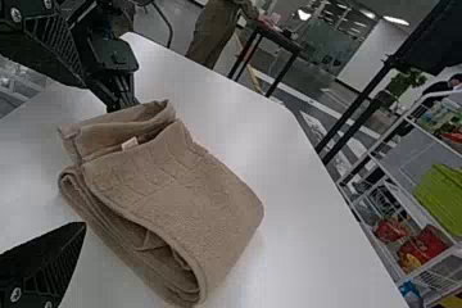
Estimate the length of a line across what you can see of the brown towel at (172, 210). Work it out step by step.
Physical size ≈ 19.3 cm
Edges: (100, 139), (230, 267)
Size in the image = sqrt((230 - 100)^2 + (267 - 139)^2) = 182 px
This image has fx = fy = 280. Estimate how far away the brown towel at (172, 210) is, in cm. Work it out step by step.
Depth = focal length * physical size / size in the image = 280 * 19.3 / 182 = 29.7 cm
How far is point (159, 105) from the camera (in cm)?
38.0
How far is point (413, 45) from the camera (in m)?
1.681
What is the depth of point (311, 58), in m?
6.924
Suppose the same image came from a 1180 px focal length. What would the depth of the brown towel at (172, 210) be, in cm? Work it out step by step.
Depth = focal length * physical size / size in the image = 1180 * 19.3 / 182 = 125.1 cm
